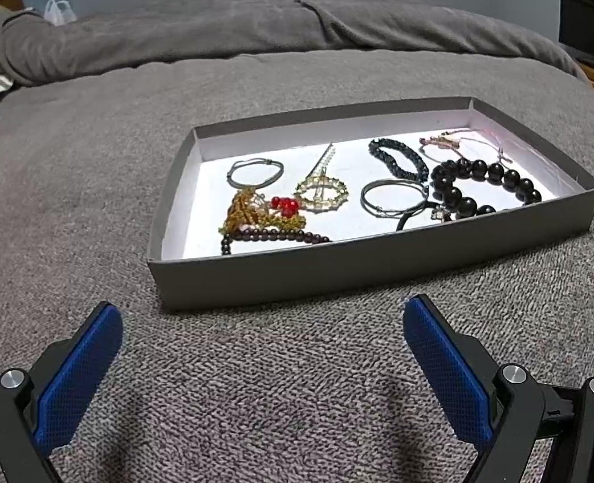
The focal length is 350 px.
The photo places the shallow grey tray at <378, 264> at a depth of 16.6 centimeters.
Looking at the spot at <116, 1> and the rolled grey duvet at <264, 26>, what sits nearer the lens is the rolled grey duvet at <264, 26>.
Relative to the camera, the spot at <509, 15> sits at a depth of 164.0 centimeters.
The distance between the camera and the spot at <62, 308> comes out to 16.2 centimeters.
